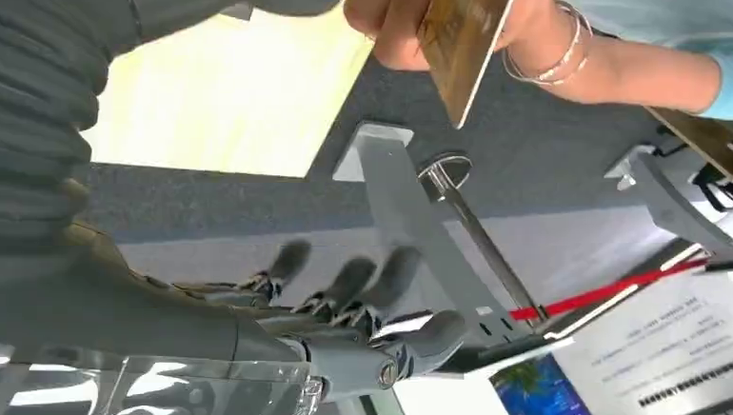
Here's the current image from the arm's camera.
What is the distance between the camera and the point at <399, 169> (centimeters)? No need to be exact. 159
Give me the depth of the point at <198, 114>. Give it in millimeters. 491
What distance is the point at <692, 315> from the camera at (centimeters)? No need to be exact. 525
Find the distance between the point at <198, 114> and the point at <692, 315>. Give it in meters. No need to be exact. 6.66
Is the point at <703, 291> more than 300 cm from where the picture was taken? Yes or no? Yes
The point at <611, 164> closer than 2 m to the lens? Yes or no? No
